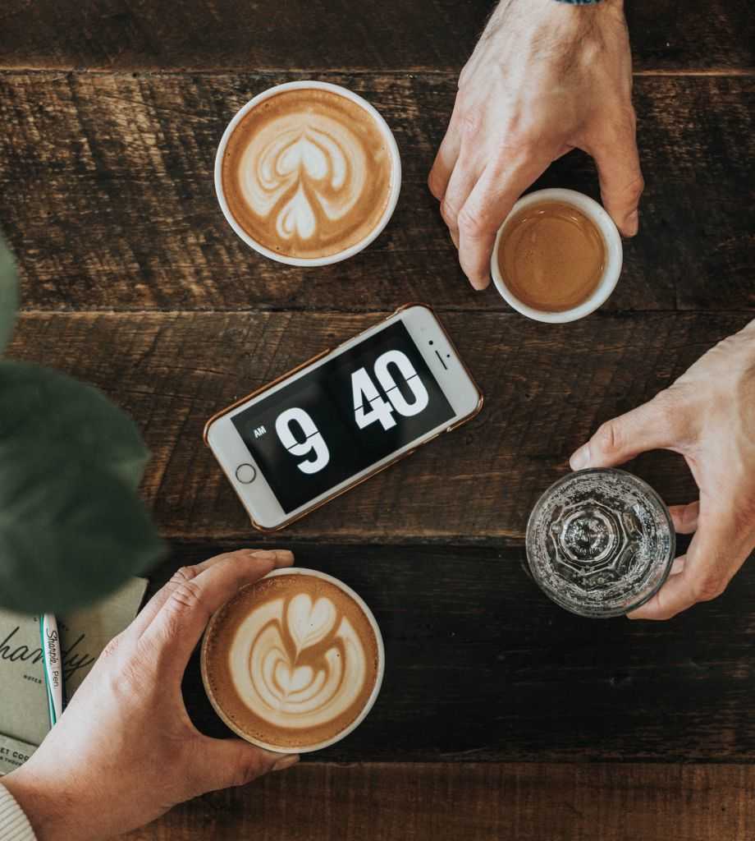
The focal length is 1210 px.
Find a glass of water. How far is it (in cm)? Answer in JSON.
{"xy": [601, 542], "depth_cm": 61.6}
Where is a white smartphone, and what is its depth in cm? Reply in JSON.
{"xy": [343, 417], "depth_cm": 63.4}
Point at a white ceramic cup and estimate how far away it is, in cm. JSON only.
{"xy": [368, 701], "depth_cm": 61.5}
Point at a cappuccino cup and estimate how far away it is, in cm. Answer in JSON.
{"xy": [293, 661], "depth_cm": 61.8}
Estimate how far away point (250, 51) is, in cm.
63.7
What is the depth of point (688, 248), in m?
0.64
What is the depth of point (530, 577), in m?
0.64
